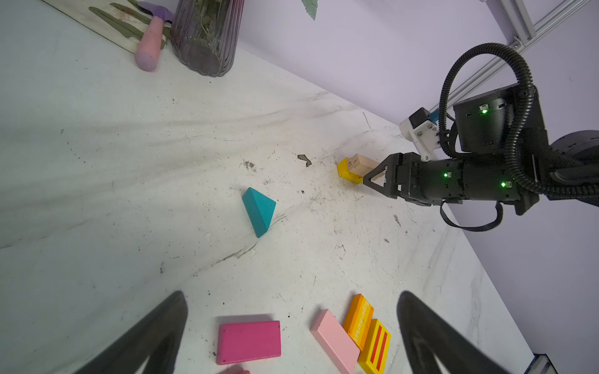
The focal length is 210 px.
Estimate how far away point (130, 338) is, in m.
0.068
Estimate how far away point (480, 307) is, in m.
0.487
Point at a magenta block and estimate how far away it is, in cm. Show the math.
Pixel: (248, 342)
Opposite edges: (218, 344), (280, 340)
Apparent size = sqrt((280 - 218)^2 + (344 - 340)^2) = 62 px
True size ≈ 6.2 cm
Depth = focal length * true size / apparent size = 210 * 6.2 / 62 = 21.0 cm
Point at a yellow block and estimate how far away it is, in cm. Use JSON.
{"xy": [360, 312], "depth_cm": 28.5}
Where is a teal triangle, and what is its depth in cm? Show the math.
Pixel: (260, 205)
Opposite edges: (254, 189), (269, 227)
Apparent size = sqrt((269 - 254)^2 + (227 - 189)^2) = 41 px
True size ≈ 4.9 cm
Depth = focal length * true size / apparent size = 210 * 4.9 / 41 = 25.1 cm
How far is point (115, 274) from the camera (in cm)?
18.6
